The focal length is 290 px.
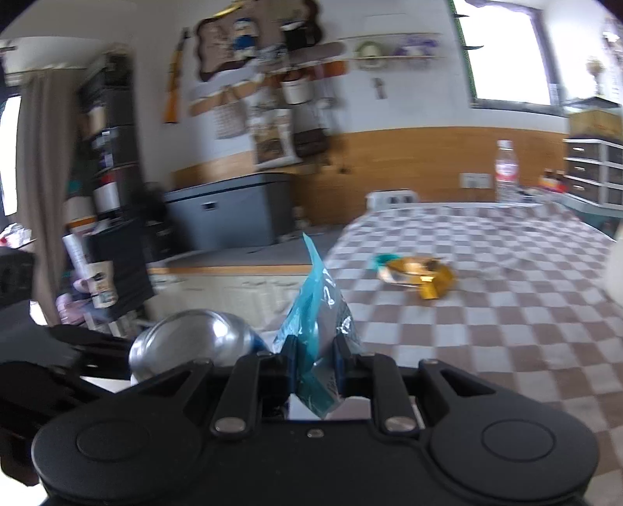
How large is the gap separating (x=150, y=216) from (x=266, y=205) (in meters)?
0.800

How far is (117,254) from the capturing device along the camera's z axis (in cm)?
122.0

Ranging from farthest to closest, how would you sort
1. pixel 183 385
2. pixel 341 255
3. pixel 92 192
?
pixel 92 192, pixel 341 255, pixel 183 385

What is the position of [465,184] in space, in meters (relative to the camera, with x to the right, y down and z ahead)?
(0.819, -0.480, 1.419)

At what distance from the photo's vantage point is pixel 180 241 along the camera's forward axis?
170.4cm

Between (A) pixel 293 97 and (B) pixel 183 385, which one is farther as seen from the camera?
(A) pixel 293 97

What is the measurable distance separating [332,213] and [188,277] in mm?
924

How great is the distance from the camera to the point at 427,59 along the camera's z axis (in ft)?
3.997

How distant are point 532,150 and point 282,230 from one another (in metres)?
1.536

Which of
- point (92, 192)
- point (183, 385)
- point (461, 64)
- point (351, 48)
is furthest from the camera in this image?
point (92, 192)

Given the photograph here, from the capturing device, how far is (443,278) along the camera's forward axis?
35.0 centimetres

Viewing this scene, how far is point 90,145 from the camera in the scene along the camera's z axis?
150.5 centimetres

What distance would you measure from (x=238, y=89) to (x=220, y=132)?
1.061ft

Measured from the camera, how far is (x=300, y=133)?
5.037 ft

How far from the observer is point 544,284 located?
32.4 cm

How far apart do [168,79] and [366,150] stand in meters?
1.655

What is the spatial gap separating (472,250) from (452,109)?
4.133 feet

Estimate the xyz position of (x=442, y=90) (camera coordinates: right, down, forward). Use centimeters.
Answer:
(69.0, -100.0, 126.8)

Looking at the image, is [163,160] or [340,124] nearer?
[340,124]

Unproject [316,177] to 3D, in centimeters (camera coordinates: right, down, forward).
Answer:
(-0.8, -55.6, 167.1)

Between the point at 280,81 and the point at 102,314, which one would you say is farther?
the point at 280,81

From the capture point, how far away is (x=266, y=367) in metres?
0.100

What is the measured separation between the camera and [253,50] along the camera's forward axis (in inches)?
56.26
